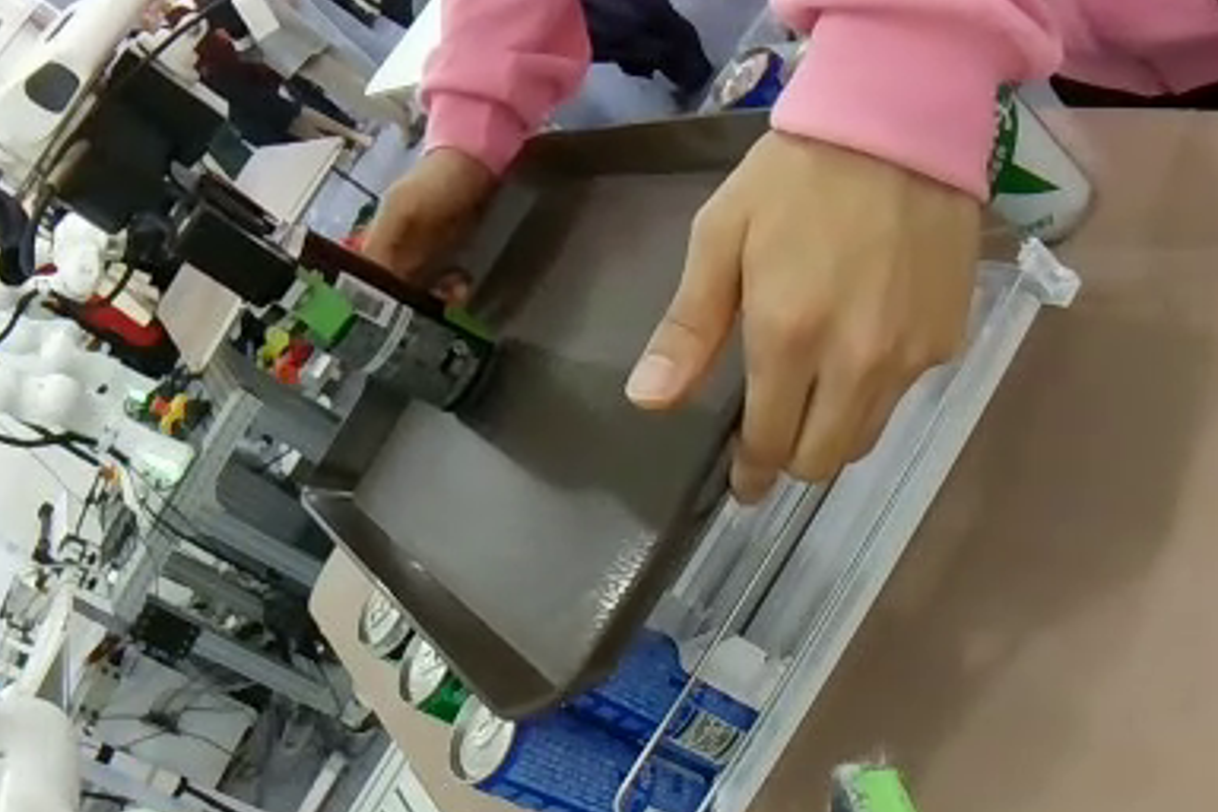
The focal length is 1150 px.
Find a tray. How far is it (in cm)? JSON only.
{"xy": [534, 518], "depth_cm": 57.3}
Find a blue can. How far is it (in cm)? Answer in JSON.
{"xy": [563, 769], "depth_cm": 52.6}
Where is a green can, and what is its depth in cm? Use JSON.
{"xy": [426, 683], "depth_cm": 58.8}
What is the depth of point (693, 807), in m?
0.57
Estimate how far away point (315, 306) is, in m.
0.57
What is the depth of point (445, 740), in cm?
82.4
